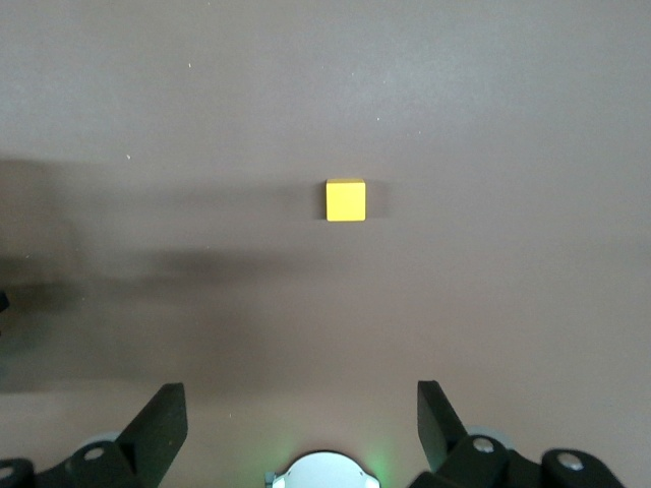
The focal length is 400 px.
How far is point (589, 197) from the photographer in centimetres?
54.3

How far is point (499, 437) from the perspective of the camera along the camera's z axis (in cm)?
66.1

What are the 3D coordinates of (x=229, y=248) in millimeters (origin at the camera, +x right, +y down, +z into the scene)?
(-144, 4, 577)

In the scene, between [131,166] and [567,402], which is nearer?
[131,166]

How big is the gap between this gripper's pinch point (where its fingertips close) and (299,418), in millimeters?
547

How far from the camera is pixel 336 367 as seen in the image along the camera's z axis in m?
0.629

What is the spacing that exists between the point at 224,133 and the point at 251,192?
0.087 m

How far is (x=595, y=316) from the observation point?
594mm

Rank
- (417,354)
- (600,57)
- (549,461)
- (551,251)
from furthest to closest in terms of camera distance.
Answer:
1. (417,354)
2. (551,251)
3. (600,57)
4. (549,461)

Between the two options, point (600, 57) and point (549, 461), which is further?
point (600, 57)

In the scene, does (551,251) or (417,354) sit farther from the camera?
(417,354)

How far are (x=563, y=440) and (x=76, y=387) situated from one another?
823 millimetres

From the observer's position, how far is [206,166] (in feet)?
1.784

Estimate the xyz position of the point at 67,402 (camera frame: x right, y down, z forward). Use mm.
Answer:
(-442, 266, 661)

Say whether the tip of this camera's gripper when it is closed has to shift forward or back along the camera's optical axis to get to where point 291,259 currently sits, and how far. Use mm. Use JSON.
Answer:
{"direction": "forward", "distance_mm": 416}

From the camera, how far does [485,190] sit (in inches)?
21.43

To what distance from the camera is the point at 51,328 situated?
62.2cm

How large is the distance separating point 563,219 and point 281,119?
417 mm

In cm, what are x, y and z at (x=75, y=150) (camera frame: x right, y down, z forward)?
(-35.0, -13.2, 54.2)

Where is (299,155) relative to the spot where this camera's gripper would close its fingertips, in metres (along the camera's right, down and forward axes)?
(-0.028, -0.183, 0.373)

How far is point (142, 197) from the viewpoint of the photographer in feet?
1.832

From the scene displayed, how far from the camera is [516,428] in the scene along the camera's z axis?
2.148ft

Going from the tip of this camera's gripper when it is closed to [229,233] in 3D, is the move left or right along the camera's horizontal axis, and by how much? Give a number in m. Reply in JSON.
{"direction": "left", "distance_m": 0.132}

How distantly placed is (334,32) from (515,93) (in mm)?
246

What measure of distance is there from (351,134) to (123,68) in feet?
1.019

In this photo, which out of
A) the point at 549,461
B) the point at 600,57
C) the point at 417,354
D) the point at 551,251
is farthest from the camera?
the point at 417,354

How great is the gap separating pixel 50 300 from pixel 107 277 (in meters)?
0.105
